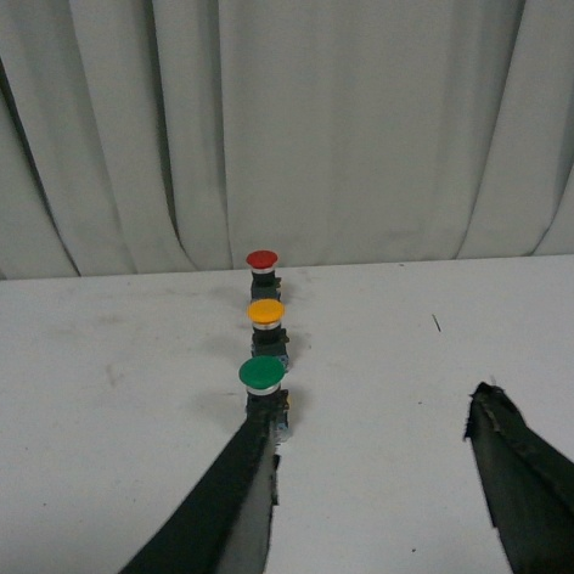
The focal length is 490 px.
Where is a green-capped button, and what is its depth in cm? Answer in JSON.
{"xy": [260, 373], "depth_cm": 39.4}
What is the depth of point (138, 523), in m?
0.367
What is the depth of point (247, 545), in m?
0.076
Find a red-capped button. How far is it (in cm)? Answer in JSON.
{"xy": [264, 258], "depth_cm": 58.1}
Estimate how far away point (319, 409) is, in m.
0.467
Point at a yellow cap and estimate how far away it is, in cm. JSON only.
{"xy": [266, 310], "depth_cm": 47.8}
